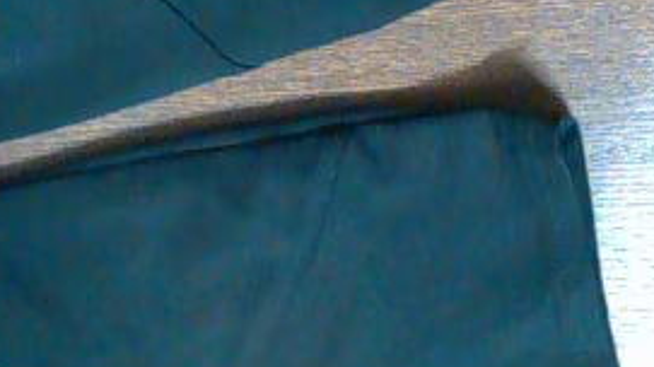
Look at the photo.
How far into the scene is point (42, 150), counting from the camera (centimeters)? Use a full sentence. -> Point (42, 150) sits 25.7 cm from the camera.
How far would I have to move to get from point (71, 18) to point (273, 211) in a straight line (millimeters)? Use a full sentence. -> A string stretched from point (71, 18) to point (273, 211) would measure 83 mm.
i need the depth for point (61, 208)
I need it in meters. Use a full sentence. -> Measured from the camera, point (61, 208) is 0.261 m away.
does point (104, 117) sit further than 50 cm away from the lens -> No.
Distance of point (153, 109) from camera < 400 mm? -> Yes.
